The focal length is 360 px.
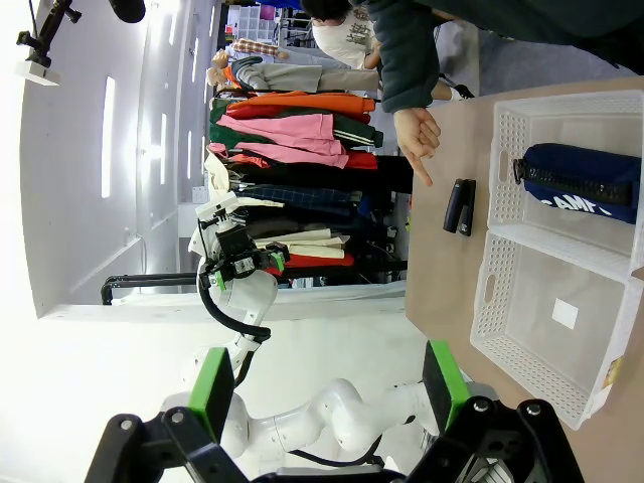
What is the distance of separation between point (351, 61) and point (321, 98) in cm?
40.5

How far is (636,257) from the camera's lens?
0.298 metres

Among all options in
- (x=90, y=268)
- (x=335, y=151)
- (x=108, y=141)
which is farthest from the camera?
(x=108, y=141)

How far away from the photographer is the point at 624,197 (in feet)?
0.986

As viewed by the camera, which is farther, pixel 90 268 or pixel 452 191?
pixel 90 268

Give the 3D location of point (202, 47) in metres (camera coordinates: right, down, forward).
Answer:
(-2.456, -4.045, 6.397)

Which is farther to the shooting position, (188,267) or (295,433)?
(188,267)

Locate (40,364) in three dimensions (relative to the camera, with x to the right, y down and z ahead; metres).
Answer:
(-1.653, 0.691, 1.595)

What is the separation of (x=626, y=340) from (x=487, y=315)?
0.924 ft

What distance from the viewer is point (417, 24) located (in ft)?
1.693

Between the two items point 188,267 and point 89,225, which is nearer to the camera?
point 89,225

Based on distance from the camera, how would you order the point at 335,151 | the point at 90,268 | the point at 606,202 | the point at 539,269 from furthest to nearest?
the point at 90,268, the point at 335,151, the point at 539,269, the point at 606,202

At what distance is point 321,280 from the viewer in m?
2.660

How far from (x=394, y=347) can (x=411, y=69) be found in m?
1.856

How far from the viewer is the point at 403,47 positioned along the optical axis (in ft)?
1.744

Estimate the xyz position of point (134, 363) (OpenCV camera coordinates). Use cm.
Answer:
(-101.5, 62.9, 171.2)

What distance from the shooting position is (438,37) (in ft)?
7.232

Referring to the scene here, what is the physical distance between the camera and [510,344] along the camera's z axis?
583mm

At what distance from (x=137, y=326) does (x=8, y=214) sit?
96.9 centimetres

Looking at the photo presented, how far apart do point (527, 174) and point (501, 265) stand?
0.633 ft

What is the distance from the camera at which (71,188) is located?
206.7 centimetres

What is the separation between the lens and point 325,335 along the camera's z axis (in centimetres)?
201.0

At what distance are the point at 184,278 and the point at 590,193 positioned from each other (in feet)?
6.744
